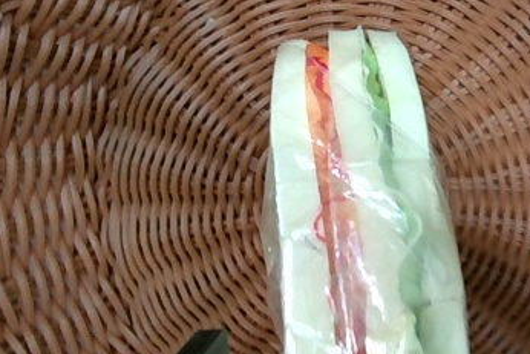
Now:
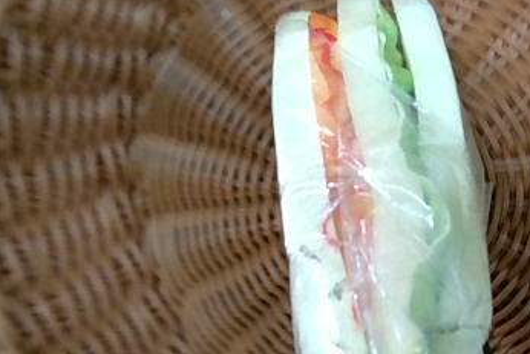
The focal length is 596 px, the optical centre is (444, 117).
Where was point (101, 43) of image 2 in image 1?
[85, 37]
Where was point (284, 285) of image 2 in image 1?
[242, 280]
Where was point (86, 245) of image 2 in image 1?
[46, 231]
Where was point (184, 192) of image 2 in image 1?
[149, 185]
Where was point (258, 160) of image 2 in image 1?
[228, 160]
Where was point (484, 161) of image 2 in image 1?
[443, 178]
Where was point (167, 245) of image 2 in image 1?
[126, 236]
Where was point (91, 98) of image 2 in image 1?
[67, 88]
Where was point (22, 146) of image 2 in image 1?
out of view
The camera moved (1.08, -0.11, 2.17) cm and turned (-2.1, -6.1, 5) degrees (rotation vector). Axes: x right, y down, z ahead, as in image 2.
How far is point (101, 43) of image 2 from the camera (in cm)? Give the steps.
Match in image 1: (85, 37)
Lens distortion: small
With the camera's turn undone = (85, 37) rotated by (2.1, 6.1, -5) degrees = (159, 47)
Shift in x = 159 - 101 = 58 px
Pixels from centre = 159 - 444 = -285 px
Depth = (focal length × move right - pixels from centre × move ahead) / shift = (596 × 1.08 - (-285) × 2.17) / 58 = (643.68 - (-618.45)) / 58 = 1262.13 / 58 = 21.8 cm
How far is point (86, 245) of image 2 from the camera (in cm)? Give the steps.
Match in image 1: (46, 231)
Lens distortion: small
With the camera's turn undone = (46, 231) rotated by (2.1, 6.1, -5) degrees = (144, 232)
Shift in x = 144 - 86 = 58 px
Pixels from centre = 144 - 444 = -300 px
Depth = (focal length × move right - pixels from centre × move ahead) / shift = (596 × 1.08 - (-300) × 2.17) / 58 = (643.68 - (-651)) / 58 = 1294.68 / 58 = 22.3 cm
